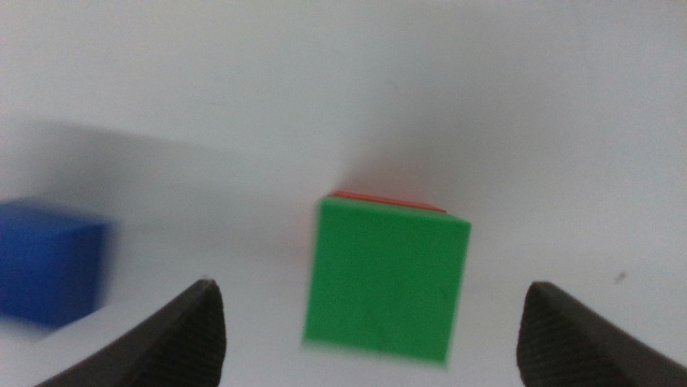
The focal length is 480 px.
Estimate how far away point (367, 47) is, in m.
0.257
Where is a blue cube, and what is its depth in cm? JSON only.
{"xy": [54, 238], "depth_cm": 21.8}
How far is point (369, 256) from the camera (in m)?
0.166
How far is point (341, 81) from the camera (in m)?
0.258
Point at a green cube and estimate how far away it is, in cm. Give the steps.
Location: (392, 247)
Endpoints: (313, 266), (458, 290)
Span in pixels = √((458 - 313)² + (290 - 266)²) = 147 px
True span ≈ 5.0 cm
Depth = focal length × true span / span in pixels = 480 × 5.0 / 147 = 16.3 cm
